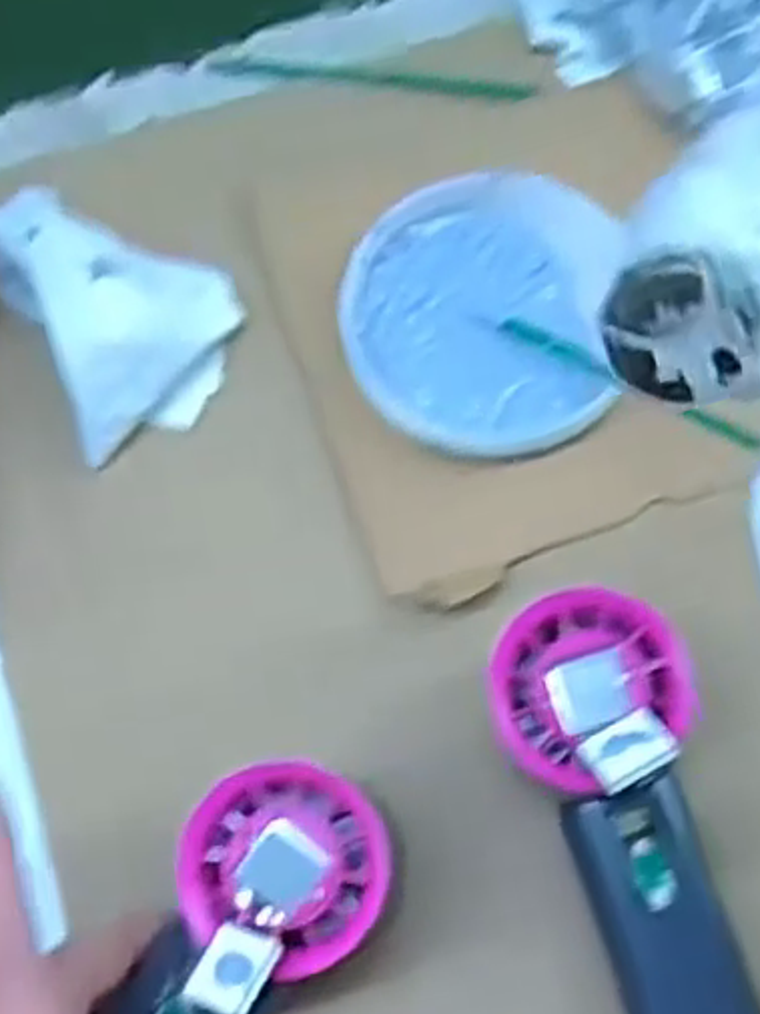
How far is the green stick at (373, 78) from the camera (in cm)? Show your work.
Opposite edges: (212, 62), (537, 93)
Real size ~ 12.4 cm
Size in the image = sqrt((537 - 212)**2 + (93 - 62)**2) = 326 px
Focal length ~ 1270 px
Distance from the camera = focal length * real size / size in the image = 1270 * 12.4 / 326 = 48.3 cm
